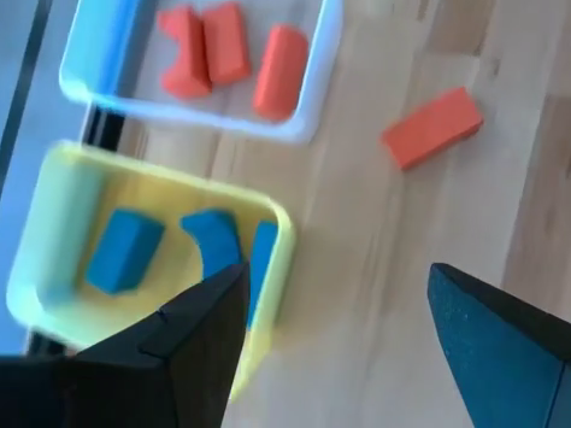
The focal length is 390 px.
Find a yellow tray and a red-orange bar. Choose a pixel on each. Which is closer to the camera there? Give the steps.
Yellow tray: pixel (174, 263), depth ≈ 31.0 cm
Red-orange bar: pixel (433, 128), depth ≈ 25.3 cm
Compare the depths: 25.3 < 31.0
Closer to the camera: red-orange bar
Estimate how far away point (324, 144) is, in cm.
28.6
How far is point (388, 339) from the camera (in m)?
0.260
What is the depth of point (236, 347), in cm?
9.2
